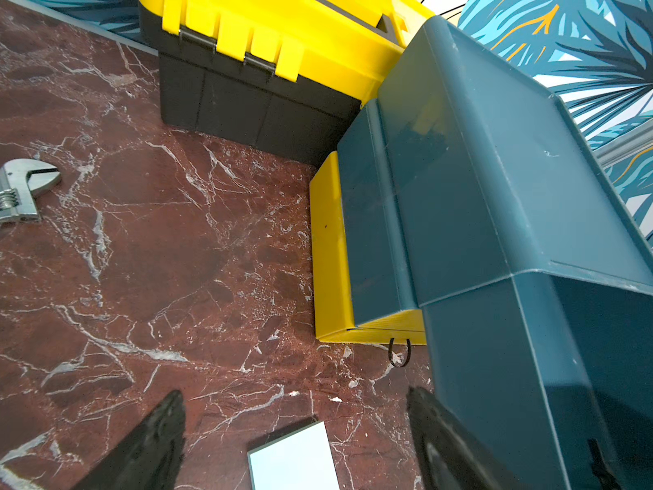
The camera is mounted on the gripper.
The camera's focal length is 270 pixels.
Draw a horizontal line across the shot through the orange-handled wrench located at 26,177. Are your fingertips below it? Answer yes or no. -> yes
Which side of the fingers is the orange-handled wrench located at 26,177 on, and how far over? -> 24.3 centimeters to the left
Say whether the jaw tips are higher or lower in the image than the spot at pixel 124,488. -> higher
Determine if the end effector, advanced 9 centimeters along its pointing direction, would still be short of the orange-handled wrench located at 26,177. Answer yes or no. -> yes
